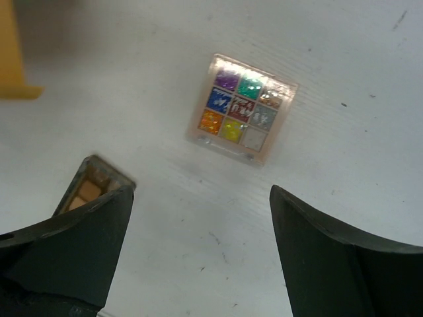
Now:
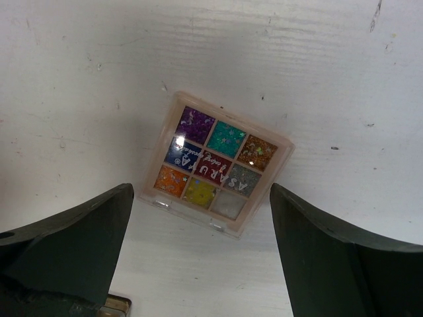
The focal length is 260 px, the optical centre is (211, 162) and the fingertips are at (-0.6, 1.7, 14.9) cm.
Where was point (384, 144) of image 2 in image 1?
[378, 114]
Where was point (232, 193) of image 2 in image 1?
[256, 128]
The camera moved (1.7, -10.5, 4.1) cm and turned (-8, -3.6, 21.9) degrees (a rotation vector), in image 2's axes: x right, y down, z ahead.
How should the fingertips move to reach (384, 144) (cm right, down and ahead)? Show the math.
Match in image 1: (378, 114)
Lens distortion: small
Without the rotation = (378, 114) rotated by (8, 3.6, -21.9) degrees = (371, 4)
Disparity in y = 4 − 144 = -140 px
Pixels from centre = 4 − 162 = -158 px
Depth = (focal length × move down − pixels from centre × move ahead) / disparity = (260 × (-10.5) − (-158) × 4.1) / (-140) = (-2730 − (-647.8)) / (-140) = -2082.2 / (-140) = 14.9 cm
Right of the camera ≈ 10.1 cm
Down from the camera ≈ -1.1 cm
Offset = (right, down, depth) − fingertips = (10.1, -1.1, 14.9) − (-0.6, 1.7, 14.9) = (10.7, -2.8, 0.0) cm
Between the fingers? no
